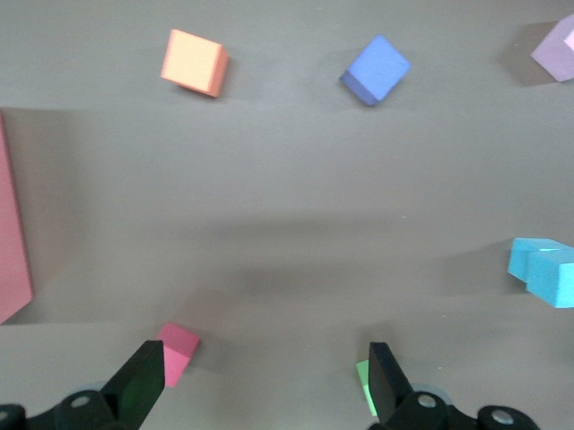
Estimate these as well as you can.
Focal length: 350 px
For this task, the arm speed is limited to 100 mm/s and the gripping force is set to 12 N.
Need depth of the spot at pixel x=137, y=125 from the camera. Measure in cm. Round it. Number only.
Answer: 51
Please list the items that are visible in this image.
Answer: Several coloured blocks and two gripper fingers.
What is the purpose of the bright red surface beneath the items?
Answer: The surface is grey, not red.
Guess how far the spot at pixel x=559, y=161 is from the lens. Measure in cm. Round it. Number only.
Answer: 53
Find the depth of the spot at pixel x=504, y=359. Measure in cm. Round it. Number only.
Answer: 60
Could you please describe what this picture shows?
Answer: The picture shows blocks of various colours scattered across a plain surface, with two dark gripper fingers at the bottom edge.
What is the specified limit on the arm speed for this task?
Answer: The arm speed is limited to 100 mm/s.
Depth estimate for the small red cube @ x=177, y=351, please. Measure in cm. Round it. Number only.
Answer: 52
